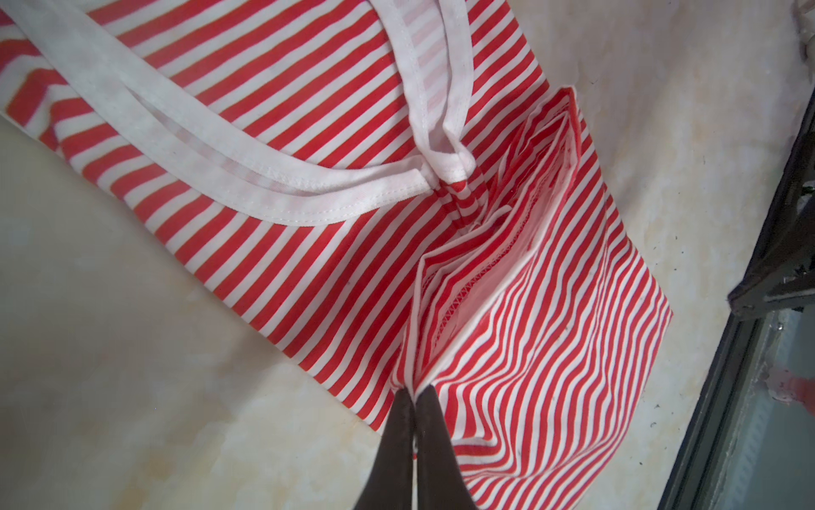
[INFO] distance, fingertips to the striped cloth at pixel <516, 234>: 8.6 cm.
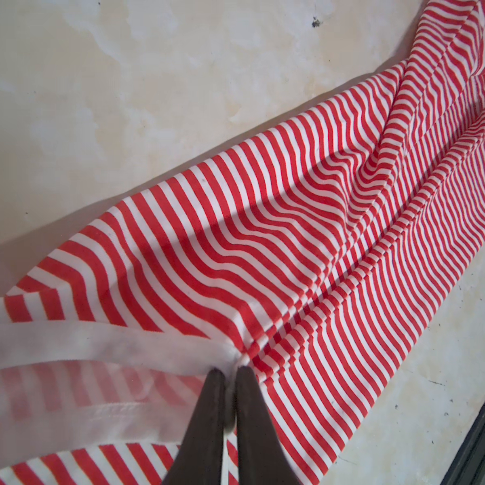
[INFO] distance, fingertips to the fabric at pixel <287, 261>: 8.3 cm.
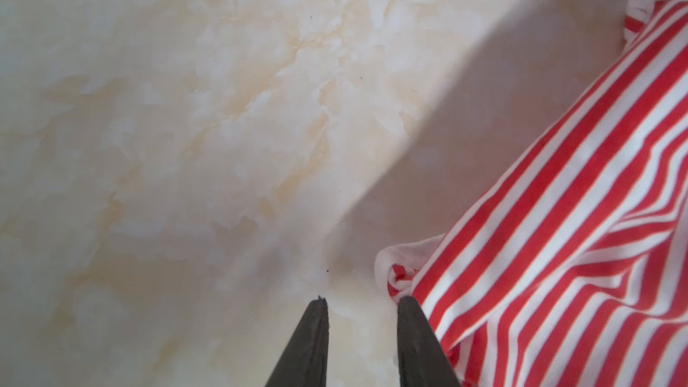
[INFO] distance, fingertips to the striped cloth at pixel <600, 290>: 11.9 cm.
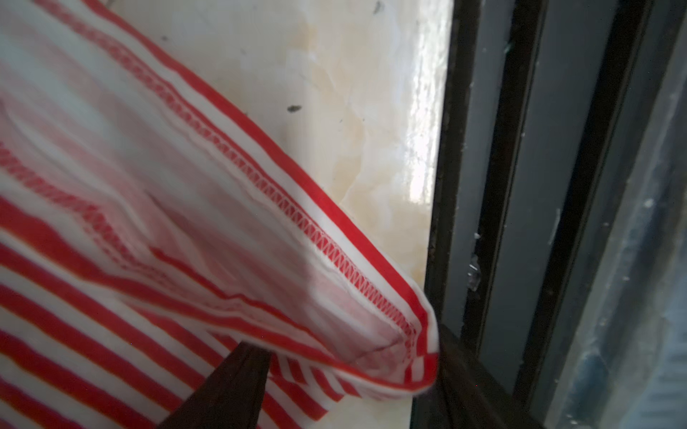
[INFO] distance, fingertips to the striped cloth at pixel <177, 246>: 7.0 cm.
